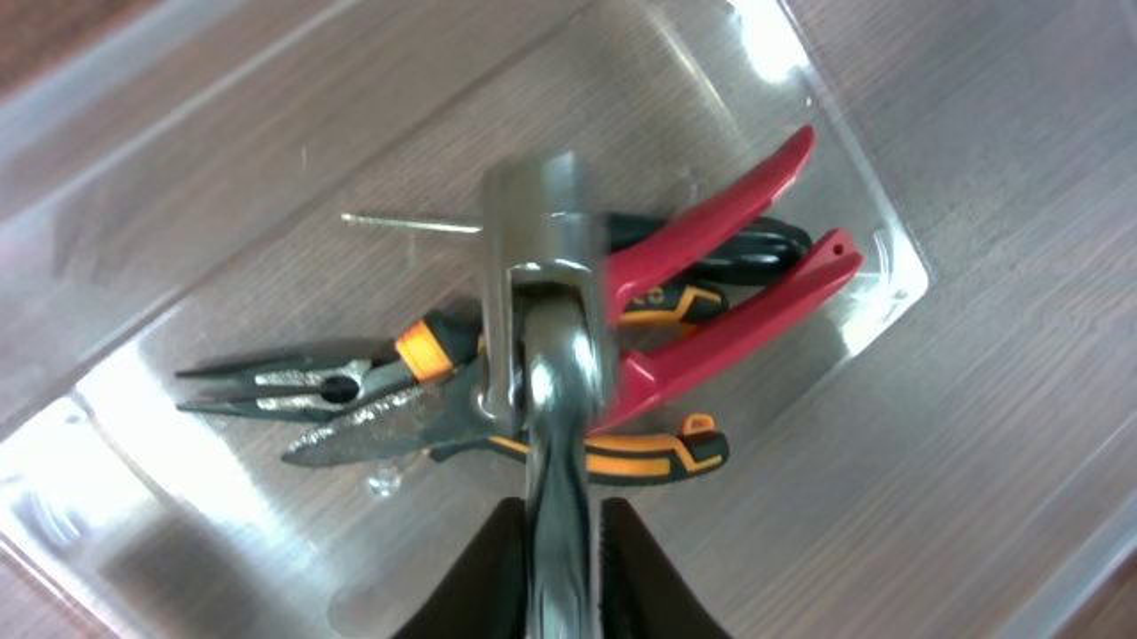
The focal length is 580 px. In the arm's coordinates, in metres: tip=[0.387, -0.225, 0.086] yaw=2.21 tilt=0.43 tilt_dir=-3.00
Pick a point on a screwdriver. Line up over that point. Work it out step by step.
Screwdriver: pixel (759, 254)
Going straight down, the gripper lands at: (514, 420)
Gap right in the image ~ 0.072 m
Gap up in the image ~ 0.049 m
Image right, in the arm's axes = (cos(yaw), sin(yaw)) = (cos(2.21), sin(2.21)) = (-0.597, 0.803)
Image up, in the arm's axes = (-sin(yaw), cos(yaw)) = (-0.803, -0.597)
Move = gap right * image right + gap up * image up = 0.072 * (-0.597, 0.803) + 0.049 * (-0.803, -0.597) = (-0.082, 0.029) m
New position = tip + move = (0.387, -0.225) + (-0.082, 0.029) = (0.305, -0.196) m
Length of the move = sqrt((-0.082)**2 + 0.029**2) = 0.087 m
Already lined up (within 0.02 m)? 0.087 >= 0.02, so no
